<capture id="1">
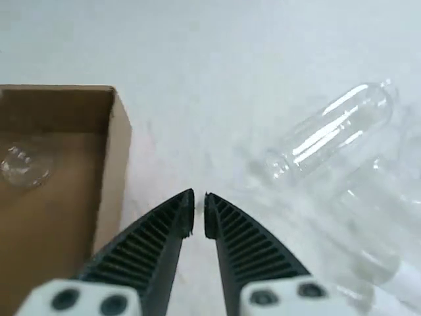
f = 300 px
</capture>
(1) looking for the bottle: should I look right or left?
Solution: right
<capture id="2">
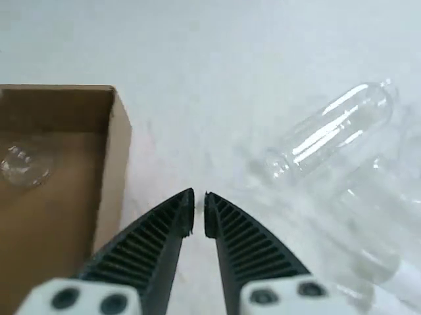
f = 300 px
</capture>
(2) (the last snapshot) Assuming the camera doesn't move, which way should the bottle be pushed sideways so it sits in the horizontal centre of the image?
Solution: left
